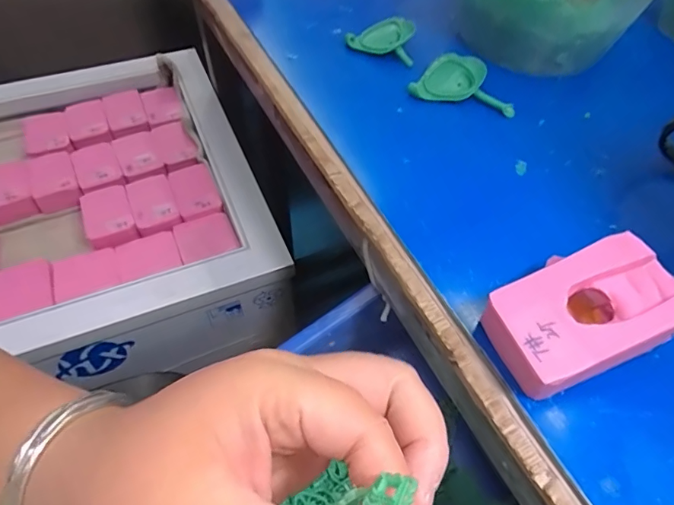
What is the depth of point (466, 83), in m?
0.333
